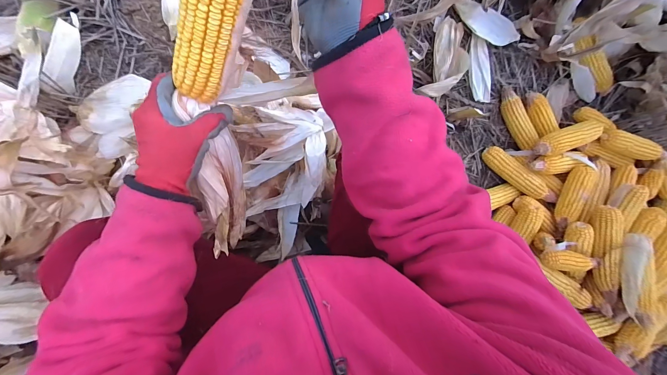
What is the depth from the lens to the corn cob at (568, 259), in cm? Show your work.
Edges: (539, 256), (595, 266)
Real span parallel to the image plane ≈ 12.8 cm
Span in the image = √((595 - 539)² + (266 - 256)²) = 57 px
Focal length ≈ 300 px
Distance from the camera = focal length · real span / span in the image = 300 · 12.8 / 57 = 67.4 cm
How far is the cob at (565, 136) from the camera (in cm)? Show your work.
Edges: (534, 151), (603, 124)
Real span parallel to the image plane ≈ 18.1 cm
Span in the image = √((603 - 534)² + (151 - 124)²) = 74 px
Distance from the camera = focal length · real span / span in the image = 300 · 18.1 / 74 = 73.4 cm
